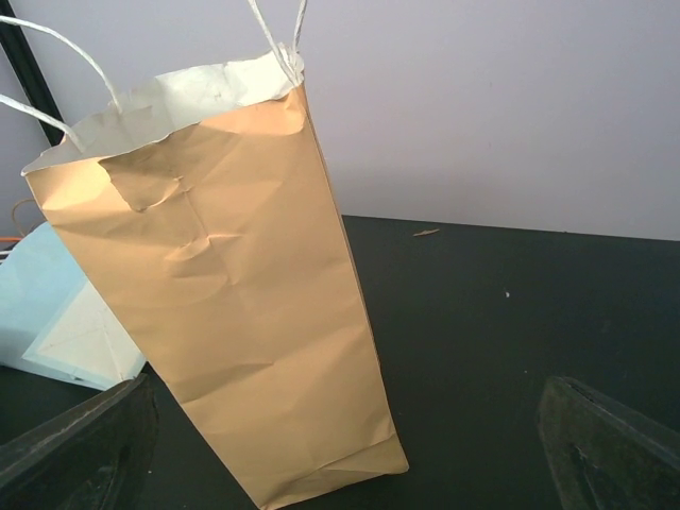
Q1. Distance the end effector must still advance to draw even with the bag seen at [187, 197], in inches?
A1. 3.3 inches

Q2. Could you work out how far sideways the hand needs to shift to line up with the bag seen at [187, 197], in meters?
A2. Left 0.062 meters

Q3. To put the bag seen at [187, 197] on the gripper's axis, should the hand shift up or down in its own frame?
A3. Up

